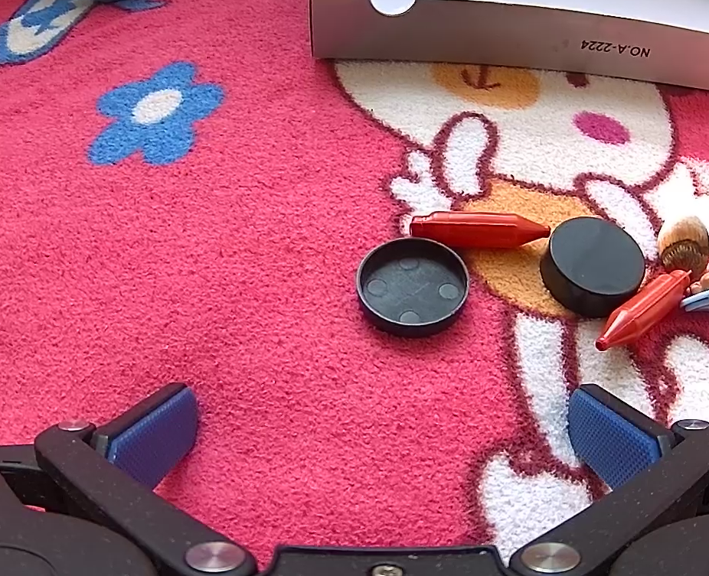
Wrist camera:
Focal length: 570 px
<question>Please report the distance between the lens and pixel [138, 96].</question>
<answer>About 0.242 m.</answer>
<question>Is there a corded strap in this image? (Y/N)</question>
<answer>N.</answer>
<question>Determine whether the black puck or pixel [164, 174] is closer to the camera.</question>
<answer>The black puck.</answer>
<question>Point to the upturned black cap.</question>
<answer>[413, 286]</answer>
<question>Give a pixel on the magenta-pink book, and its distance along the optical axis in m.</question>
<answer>No magenta-pink book visible.</answer>
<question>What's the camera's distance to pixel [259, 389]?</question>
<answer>About 0.153 m.</answer>
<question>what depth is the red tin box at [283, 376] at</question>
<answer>No red tin box in view.</answer>
